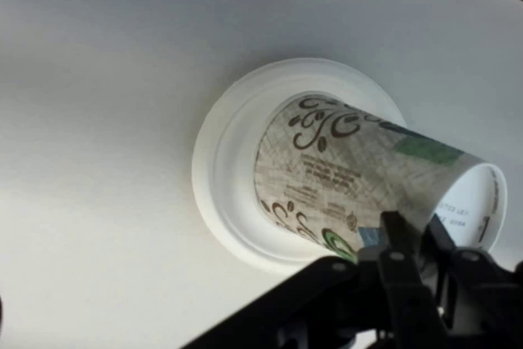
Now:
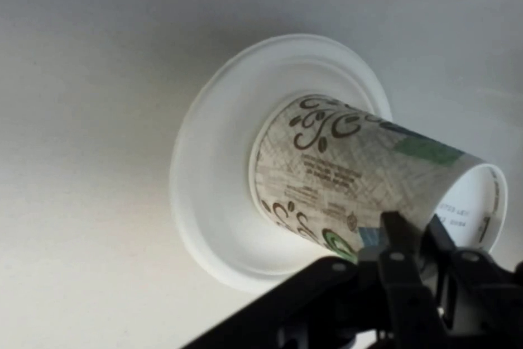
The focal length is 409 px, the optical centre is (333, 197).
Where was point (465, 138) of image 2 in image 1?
[509, 157]
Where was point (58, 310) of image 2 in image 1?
[143, 275]
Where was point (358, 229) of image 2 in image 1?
moved
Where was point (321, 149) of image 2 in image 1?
moved
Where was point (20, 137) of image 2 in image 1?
[137, 125]
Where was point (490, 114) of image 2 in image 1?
out of view
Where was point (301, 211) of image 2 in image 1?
moved
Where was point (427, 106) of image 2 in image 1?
[474, 125]
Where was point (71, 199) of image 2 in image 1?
[167, 180]
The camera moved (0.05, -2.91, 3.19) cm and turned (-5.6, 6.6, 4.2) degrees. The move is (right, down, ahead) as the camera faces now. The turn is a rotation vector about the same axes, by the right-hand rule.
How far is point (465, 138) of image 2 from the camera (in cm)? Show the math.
Same point in image 1: (509, 157)
Lens distortion: small
Without the rotation = (509, 157) rotated by (5.6, -6.6, -4.2) degrees = (453, 108)
Parallax in y = 108 - 138 = -30 px
Pixels from centre = 108 - 197 = -89 px
Depth = (focal length × move down - pixels from centre × move ahead) / parallax = (409 × (-2.91) - (-89) × 3.19) / (-30) = (-1190.19 - (-283.91)) / (-30) = -906.28 / (-30) = 30.2 cm
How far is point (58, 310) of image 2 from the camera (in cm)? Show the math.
Same point in image 1: (143, 275)
Lens distortion: small
Without the rotation = (143, 275) rotated by (5.6, -6.6, -4.2) degrees = (91, 254)
Parallax in y = 254 - 310 = -56 px
Pixels from centre = 254 - 197 = 57 px
Depth = (focal length × move down - pixels from centre × move ahead) / parallax = (409 × (-2.91) - 57 × 3.19) / (-56) = (-1190.19 - 181.83) / (-56) = -1372.02 / (-56) = 24.5 cm
